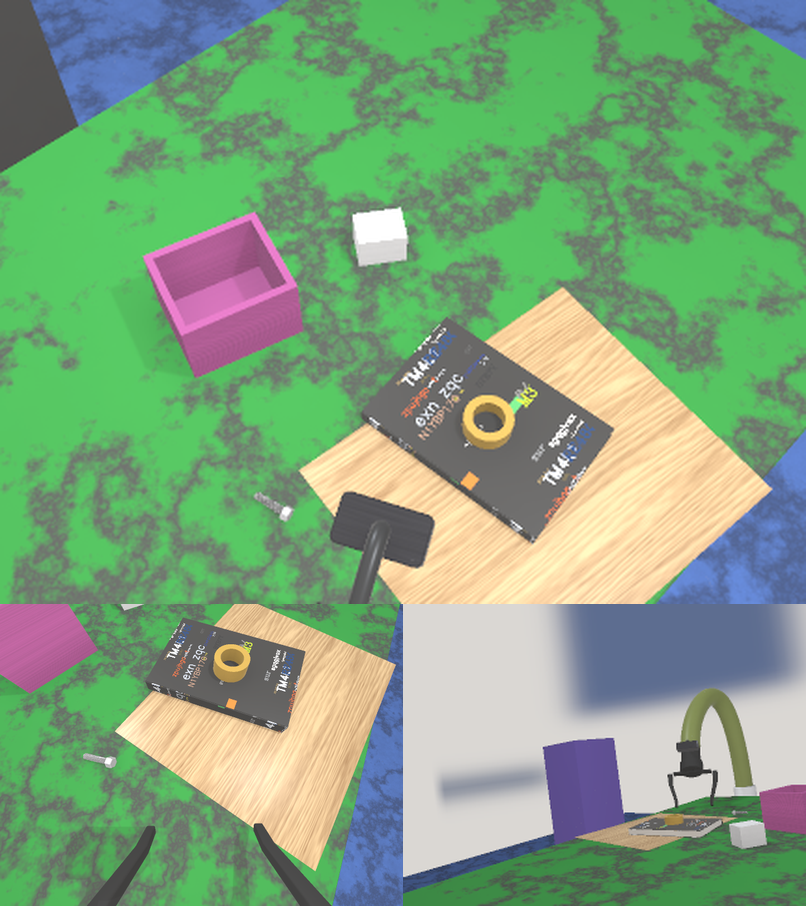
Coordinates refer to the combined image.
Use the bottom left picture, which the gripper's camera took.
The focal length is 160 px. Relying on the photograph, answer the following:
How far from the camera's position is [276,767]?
0.678ft

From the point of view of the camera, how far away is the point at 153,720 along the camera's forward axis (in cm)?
22.5

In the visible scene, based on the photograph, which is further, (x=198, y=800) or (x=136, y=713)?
(x=136, y=713)

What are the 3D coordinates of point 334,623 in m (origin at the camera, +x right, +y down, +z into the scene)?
(0.243, -0.241, 0.290)

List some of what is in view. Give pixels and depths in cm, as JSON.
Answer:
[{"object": "bin", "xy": [40, 643], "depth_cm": 20.8}, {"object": "book", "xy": [238, 698], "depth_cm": 21.8}, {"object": "bolt", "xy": [108, 761], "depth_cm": 19.3}]

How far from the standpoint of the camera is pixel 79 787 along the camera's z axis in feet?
0.643

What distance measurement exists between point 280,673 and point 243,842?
23.5cm

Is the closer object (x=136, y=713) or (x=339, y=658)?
(x=136, y=713)

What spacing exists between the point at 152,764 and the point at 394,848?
163.7 centimetres

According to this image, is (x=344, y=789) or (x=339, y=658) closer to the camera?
(x=344, y=789)

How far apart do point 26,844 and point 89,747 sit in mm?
124

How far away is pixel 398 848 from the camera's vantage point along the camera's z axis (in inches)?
39.89

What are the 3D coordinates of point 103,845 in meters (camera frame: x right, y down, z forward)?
(-0.110, 0.101, 0.177)

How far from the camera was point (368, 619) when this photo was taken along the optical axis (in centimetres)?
29.4

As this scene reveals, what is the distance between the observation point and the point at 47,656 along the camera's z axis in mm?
222

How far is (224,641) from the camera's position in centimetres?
25.0

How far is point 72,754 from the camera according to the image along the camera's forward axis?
0.209m

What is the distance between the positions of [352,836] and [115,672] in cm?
151.9
